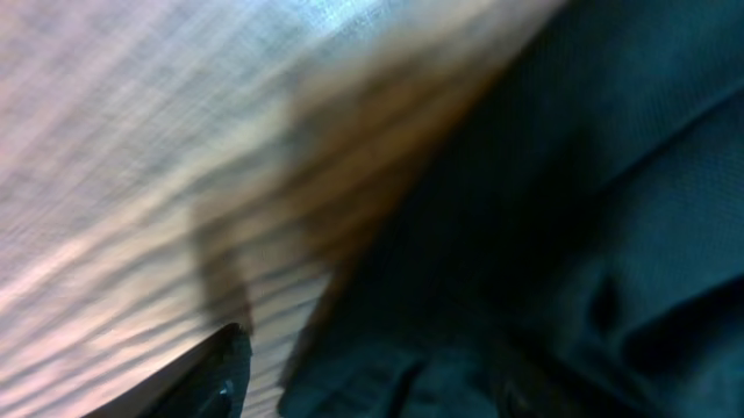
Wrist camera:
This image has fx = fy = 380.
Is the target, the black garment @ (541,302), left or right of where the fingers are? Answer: Easy: right.
